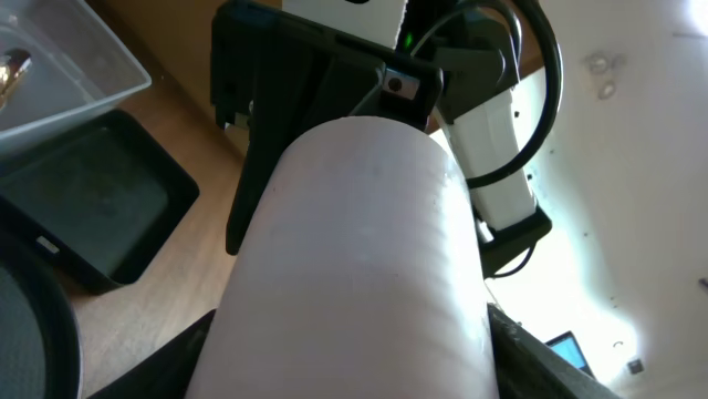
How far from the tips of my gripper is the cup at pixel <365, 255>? 3.1 centimetres.
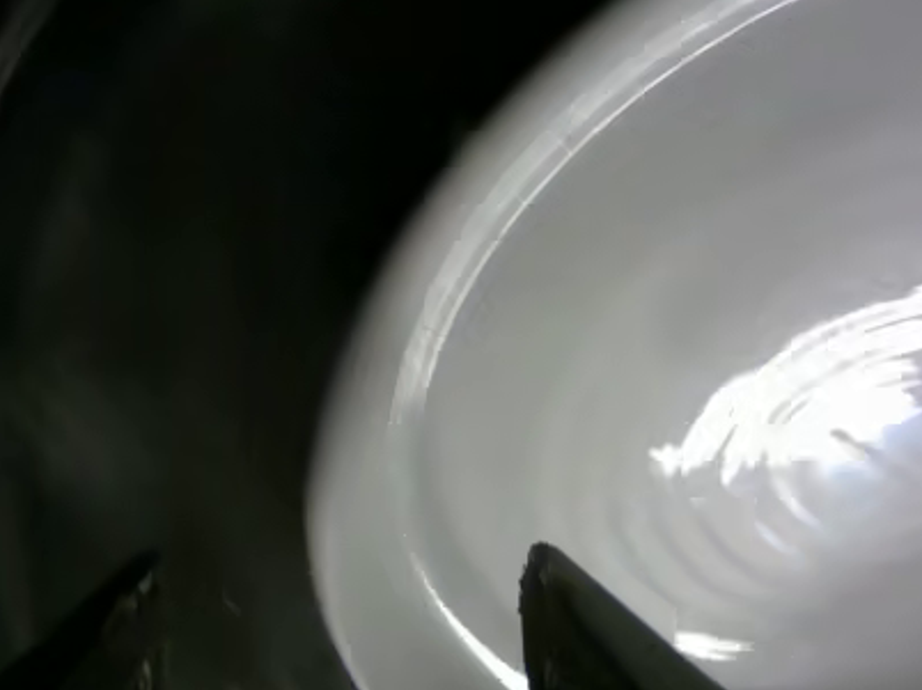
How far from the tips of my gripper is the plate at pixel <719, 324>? 7.0 centimetres.
